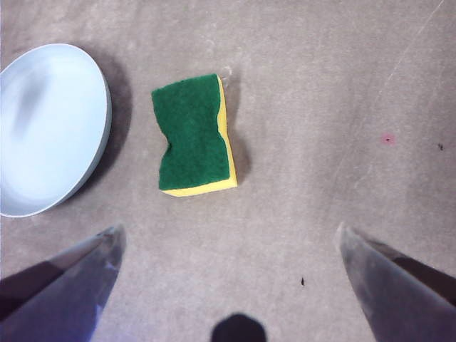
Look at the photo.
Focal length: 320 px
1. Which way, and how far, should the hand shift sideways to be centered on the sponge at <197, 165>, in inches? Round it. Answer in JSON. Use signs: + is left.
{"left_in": 1}
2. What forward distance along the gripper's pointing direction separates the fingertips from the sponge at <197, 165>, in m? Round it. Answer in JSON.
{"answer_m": 0.13}
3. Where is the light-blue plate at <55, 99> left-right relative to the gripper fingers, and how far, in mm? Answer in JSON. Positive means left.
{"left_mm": 207}
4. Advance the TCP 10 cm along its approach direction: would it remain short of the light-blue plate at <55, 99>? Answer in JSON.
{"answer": true}
